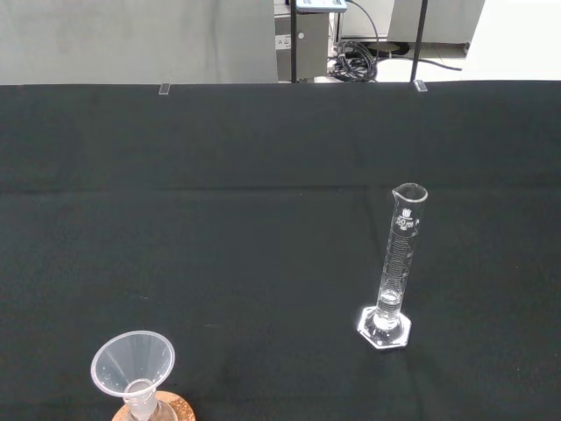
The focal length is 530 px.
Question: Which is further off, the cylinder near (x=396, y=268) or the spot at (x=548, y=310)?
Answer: spot at (x=548, y=310)

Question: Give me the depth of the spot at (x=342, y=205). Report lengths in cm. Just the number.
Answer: 77.5

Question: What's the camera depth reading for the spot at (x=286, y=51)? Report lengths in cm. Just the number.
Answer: 224.2

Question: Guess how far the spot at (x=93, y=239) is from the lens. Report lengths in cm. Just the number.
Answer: 72.1

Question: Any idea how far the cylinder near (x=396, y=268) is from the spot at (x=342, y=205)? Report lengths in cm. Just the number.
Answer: 25.4

